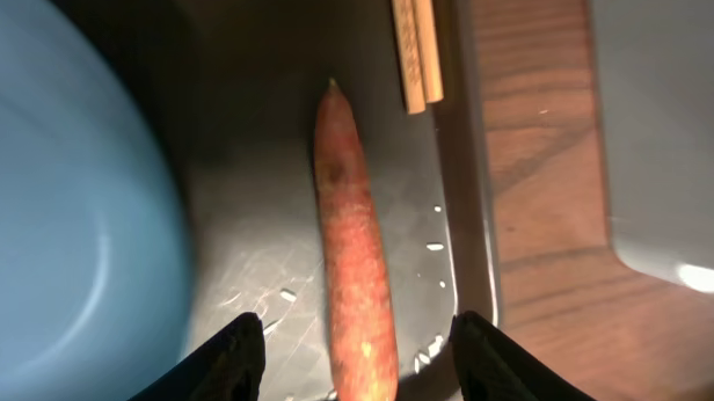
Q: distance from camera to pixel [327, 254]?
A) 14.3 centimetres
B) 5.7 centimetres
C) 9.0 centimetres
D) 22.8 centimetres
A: A)
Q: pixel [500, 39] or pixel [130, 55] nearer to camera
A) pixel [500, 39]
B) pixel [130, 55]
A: B)
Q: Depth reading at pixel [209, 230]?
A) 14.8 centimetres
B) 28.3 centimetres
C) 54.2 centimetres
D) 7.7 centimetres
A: A)
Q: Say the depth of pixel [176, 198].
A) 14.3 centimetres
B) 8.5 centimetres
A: A)
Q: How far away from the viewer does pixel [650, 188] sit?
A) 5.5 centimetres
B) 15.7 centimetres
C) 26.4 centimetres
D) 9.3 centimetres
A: B)
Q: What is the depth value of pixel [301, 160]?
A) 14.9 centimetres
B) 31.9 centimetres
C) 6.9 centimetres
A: A)
